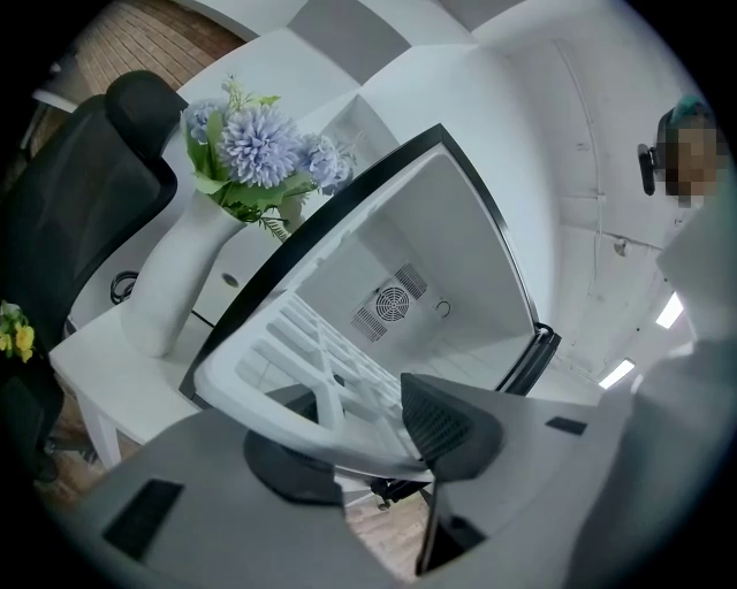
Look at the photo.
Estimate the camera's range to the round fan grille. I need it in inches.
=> 15.2
